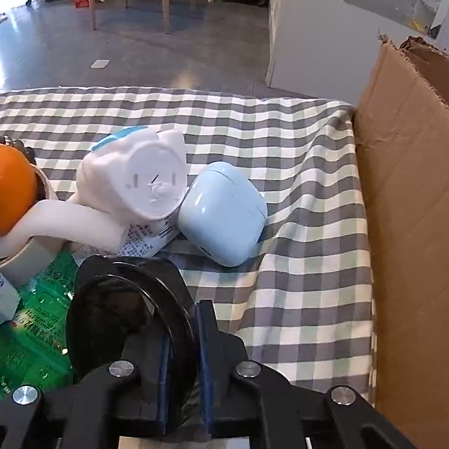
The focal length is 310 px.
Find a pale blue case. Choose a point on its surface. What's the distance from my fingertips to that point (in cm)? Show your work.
Where the fingertips would meet: at (185, 314), depth ≈ 12.9 cm
Pale blue case: at (223, 214), depth ≈ 15.6 cm
Ahead = object depth - fingertip depth = 15.6 - 12.9 = 2.7 cm
Right of the fingertips ≈ 1.9 cm
Down from the fingertips ≈ -4.4 cm
Total distance = √(ahead² + right² + down²) = √(2.7² + 1.9² + (-4.4)²) = 5.5 cm
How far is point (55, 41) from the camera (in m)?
1.41
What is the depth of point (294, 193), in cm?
17.4
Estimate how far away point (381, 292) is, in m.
0.14
